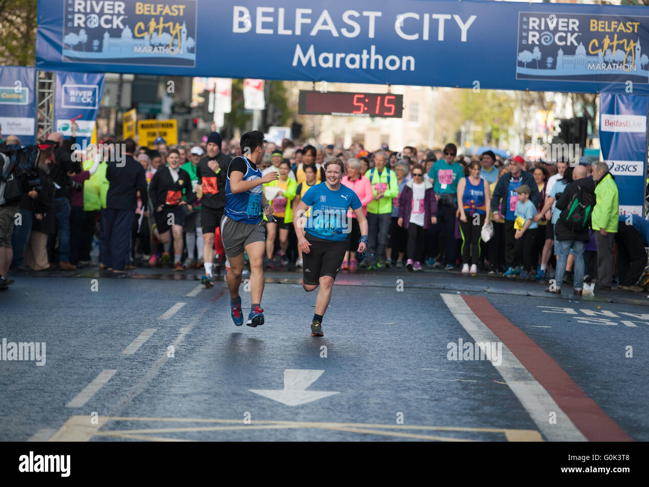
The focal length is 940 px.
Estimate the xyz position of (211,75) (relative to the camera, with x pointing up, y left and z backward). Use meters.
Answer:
(3.13, 2.11, -17.61)

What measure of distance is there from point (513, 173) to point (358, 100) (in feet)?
10.3

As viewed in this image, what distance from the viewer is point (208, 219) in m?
13.8

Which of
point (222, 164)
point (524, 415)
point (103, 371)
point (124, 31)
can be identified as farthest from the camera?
point (124, 31)

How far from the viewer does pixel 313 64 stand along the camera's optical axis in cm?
1745

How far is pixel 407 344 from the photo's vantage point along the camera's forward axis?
30.8 feet

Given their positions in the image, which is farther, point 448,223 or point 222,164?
point 448,223

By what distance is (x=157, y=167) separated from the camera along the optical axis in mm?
17999

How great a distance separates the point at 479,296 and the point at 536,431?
766 centimetres

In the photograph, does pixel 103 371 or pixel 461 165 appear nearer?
pixel 103 371

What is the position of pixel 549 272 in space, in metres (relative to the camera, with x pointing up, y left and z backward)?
(-0.55, -4.28, -17.92)

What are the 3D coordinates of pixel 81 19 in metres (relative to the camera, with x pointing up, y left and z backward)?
(4.12, 4.47, -17.34)

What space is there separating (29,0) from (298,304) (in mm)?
18378

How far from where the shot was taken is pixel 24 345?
882 cm

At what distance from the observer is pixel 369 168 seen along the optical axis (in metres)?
18.6

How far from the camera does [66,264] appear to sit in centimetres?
1601

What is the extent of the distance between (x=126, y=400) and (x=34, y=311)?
15.3ft

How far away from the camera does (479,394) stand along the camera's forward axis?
7.22m

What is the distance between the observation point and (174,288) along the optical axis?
1360 cm

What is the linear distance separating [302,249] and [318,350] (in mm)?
1254

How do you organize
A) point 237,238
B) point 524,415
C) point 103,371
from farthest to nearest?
point 237,238, point 103,371, point 524,415

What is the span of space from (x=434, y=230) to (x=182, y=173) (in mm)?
5054

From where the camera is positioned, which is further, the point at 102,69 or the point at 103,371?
the point at 102,69
